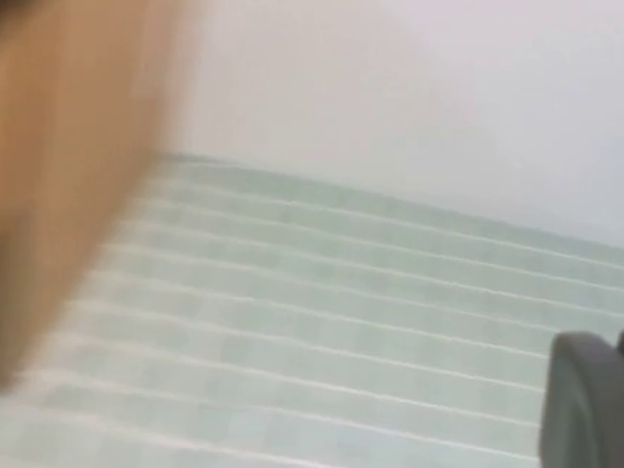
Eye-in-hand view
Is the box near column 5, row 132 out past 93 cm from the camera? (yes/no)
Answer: No
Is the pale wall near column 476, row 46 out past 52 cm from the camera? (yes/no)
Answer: Yes
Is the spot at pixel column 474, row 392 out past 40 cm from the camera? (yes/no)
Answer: Yes
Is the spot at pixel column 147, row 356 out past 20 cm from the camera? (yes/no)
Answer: Yes
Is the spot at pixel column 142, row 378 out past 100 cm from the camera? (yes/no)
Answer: No
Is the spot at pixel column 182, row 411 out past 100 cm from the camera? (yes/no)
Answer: No
